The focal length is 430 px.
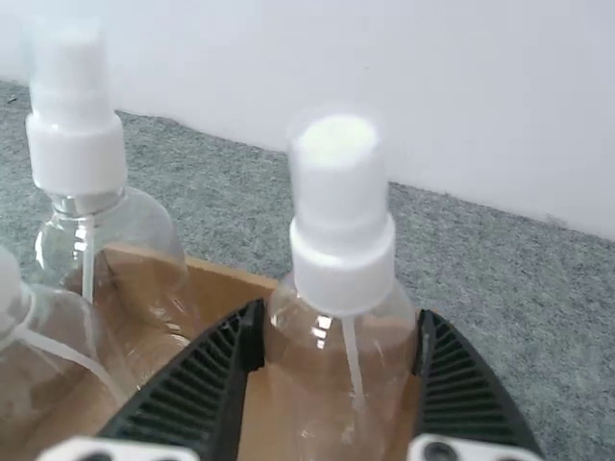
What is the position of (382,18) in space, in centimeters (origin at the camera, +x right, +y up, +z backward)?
(4.0, 12.9, -26.4)

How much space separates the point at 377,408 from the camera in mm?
123

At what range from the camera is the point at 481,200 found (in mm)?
295

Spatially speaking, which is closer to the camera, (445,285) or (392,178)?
(445,285)

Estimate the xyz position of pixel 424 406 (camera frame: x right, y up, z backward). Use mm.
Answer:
(22, -36, -89)

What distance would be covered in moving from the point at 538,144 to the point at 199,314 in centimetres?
23.1

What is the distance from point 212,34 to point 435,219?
0.675 feet

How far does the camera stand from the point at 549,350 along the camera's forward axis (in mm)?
212

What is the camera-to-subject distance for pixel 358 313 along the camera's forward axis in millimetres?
98

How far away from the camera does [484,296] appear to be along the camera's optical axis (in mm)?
233

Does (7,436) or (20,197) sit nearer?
(7,436)

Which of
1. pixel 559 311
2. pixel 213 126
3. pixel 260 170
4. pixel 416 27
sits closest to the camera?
pixel 559 311

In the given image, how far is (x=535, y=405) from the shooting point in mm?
191

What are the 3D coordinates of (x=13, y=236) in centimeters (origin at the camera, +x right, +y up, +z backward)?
(-17.0, -0.3, -24.4)

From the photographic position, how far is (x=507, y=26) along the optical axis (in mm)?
242

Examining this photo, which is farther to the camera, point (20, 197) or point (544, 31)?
point (20, 197)

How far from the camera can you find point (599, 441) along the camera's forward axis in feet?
0.594

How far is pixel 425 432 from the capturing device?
0.272 ft

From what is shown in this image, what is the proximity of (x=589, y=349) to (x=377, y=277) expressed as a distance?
0.177 m

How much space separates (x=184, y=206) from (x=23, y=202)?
0.316ft

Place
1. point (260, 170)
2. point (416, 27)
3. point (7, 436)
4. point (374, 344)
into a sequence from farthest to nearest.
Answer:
point (260, 170), point (416, 27), point (7, 436), point (374, 344)

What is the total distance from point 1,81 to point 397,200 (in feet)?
1.175
